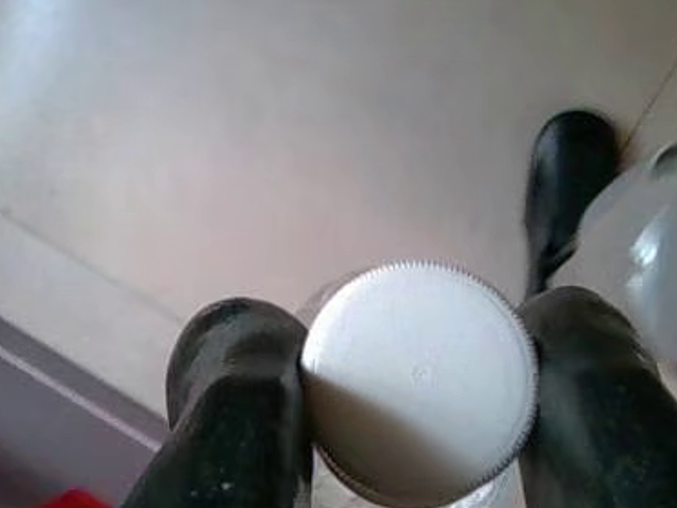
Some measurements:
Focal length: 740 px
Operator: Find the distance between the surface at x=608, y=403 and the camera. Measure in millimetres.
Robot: 69 millimetres
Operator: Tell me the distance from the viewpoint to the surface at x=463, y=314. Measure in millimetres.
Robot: 84 millimetres
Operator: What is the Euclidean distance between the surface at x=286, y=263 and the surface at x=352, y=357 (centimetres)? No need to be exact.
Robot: 58 centimetres
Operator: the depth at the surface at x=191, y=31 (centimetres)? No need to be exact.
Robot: 64 centimetres
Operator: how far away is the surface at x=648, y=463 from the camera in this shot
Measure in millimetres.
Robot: 61 millimetres
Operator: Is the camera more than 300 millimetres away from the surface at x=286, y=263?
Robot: Yep
